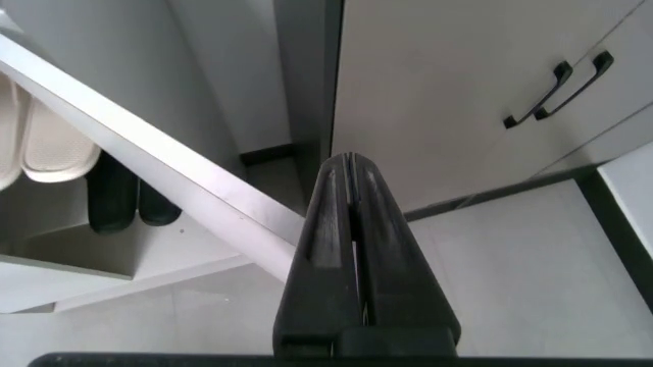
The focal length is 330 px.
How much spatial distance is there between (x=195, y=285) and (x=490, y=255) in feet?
2.975

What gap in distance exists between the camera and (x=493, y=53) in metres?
0.316

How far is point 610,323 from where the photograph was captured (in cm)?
99.6

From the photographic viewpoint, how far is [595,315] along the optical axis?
1.001 meters

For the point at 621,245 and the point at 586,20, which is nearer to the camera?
the point at 586,20

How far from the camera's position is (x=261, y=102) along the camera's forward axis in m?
0.814

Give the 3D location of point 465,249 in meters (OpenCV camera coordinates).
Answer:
(0.442, 0.213, 1.048)

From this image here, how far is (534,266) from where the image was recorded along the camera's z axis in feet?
3.419

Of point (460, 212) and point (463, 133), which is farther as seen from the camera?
point (460, 212)

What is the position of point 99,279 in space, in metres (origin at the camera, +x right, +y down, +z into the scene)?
(-0.487, 0.213, 0.714)

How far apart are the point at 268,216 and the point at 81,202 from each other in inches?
25.65

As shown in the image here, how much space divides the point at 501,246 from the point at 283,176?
733 mm

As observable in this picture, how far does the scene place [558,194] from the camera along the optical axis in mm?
1121

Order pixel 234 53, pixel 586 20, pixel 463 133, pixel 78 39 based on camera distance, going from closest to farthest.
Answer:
pixel 78 39, pixel 586 20, pixel 463 133, pixel 234 53

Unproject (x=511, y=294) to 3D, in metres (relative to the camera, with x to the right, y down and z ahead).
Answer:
(0.569, 0.344, 1.011)

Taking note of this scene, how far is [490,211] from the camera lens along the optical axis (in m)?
1.091

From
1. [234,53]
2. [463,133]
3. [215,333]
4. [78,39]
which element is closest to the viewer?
[78,39]

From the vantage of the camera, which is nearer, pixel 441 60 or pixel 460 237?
pixel 441 60

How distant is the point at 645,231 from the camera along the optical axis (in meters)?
0.982

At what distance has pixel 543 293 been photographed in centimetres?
101.7

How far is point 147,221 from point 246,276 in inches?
17.56

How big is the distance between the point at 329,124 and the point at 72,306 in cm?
98.4

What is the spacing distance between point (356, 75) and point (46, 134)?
1.212ft
